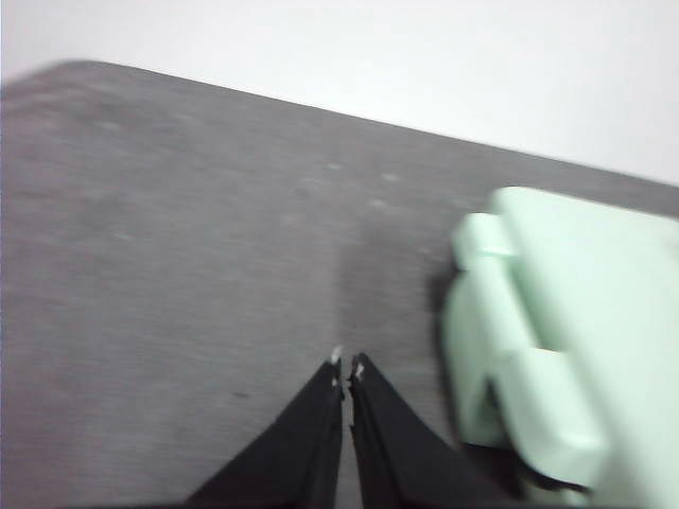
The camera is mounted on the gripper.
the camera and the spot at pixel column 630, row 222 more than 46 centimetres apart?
no
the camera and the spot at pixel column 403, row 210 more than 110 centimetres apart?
no
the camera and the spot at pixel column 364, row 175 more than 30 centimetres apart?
yes
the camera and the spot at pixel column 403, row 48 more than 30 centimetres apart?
yes
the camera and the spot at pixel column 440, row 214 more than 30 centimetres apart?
yes
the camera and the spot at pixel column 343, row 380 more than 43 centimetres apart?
no
